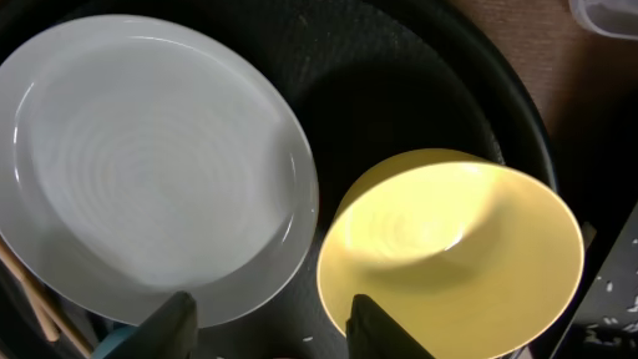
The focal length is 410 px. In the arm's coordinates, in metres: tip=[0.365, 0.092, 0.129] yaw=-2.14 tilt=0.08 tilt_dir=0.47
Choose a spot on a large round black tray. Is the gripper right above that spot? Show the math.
Large round black tray: at (393, 79)
Spot straight below the gripper: (287, 137)
Error right in the picture ~ 0.052 m
Error up in the picture ~ 0.031 m
Picture right, in the arm's axes = (cos(yaw), sin(yaw)) = (cos(-2.14), sin(-2.14)) = (-0.539, -0.842)
Picture up, in the arm's axes = (-sin(yaw), cos(yaw)) = (0.842, -0.539)
Move = error right * picture right + error up * picture up = 0.052 * (-0.539, -0.842) + 0.031 * (0.842, -0.539) = (-0.002, -0.060) m
Target = tip + move = (0.365, 0.092) + (-0.002, -0.060) = (0.363, 0.032) m
Distance to move = sqrt((-0.002)**2 + (-0.060)**2) = 0.060 m
Lined up (within 0.02 m)? 0.060 >= 0.02, so no
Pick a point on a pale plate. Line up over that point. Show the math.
Pale plate: at (143, 153)
Spot straight below the gripper: (287, 137)
Error right in the picture ~ -0.082 m
Error up in the picture ~ -0.013 m
Picture right, in the arm's axes = (cos(yaw), sin(yaw)) = (cos(-2.14), sin(-2.14)) = (-0.539, -0.842)
Picture up, in the arm's axes = (-sin(yaw), cos(yaw)) = (0.842, -0.539)
Move = error right * picture right + error up * picture up = -0.082 * (-0.539, -0.842) + (-0.013) * (0.842, -0.539) = (0.033, 0.076) m
Target = tip + move = (0.365, 0.092) + (0.033, 0.076) = (0.398, 0.168) m
Distance to move = sqrt(0.033**2 + 0.076**2) = 0.083 m
Lined up to begin with (within 0.02 m)? 0.083 >= 0.02, so no
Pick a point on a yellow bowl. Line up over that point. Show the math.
Yellow bowl: at (454, 242)
Spot straight below the gripper: (287, 137)
Error right in the picture ~ 0.097 m
Error up in the picture ~ -0.060 m
Picture right, in the arm's axes = (cos(yaw), sin(yaw)) = (cos(-2.14), sin(-2.14)) = (-0.539, -0.842)
Picture up, in the arm's axes = (-sin(yaw), cos(yaw)) = (0.842, -0.539)
Move = error right * picture right + error up * picture up = 0.097 * (-0.539, -0.842) + (-0.060) * (0.842, -0.539) = (-0.103, -0.049) m
Target = tip + move = (0.365, 0.092) + (-0.103, -0.049) = (0.262, 0.043) m
Distance to move = sqrt((-0.103)**2 + (-0.049)**2) = 0.114 m
Lined up to begin with (within 0.02 m)? 0.114 >= 0.02, so no
